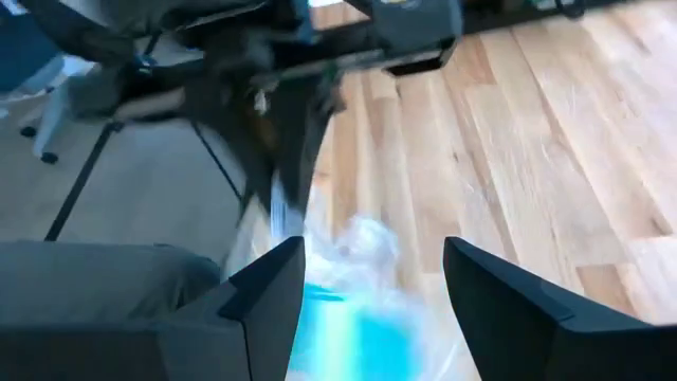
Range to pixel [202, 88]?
Roughly 15.9 cm

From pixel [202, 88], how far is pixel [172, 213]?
Roughly 147.2 cm

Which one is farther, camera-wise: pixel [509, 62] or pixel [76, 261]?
Pixel [76, 261]

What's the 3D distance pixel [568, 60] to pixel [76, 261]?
Roughly 81.6 cm

